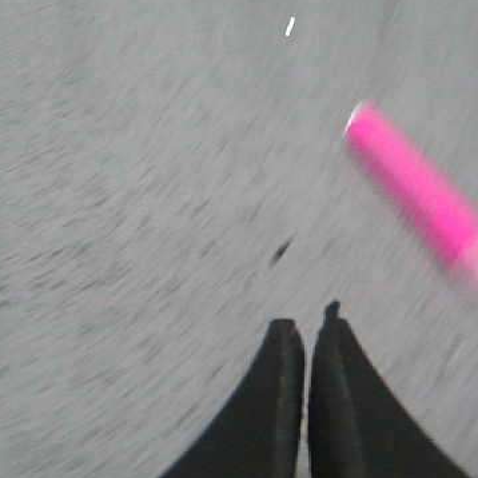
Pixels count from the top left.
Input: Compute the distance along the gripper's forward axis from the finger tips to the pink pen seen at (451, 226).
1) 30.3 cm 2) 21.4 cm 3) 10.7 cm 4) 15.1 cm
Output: 3
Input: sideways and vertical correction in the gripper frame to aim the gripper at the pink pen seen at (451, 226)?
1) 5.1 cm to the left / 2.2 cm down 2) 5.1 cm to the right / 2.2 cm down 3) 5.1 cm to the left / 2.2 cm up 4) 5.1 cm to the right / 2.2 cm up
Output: 2
